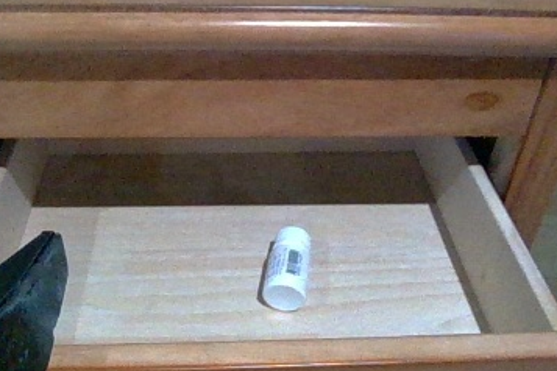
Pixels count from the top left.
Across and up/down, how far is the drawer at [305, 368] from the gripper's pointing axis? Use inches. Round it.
Right: 1 in, then down: 7 in.

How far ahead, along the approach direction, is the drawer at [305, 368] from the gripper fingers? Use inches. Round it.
4 in.

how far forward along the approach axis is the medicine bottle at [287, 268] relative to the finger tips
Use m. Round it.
0.25 m.

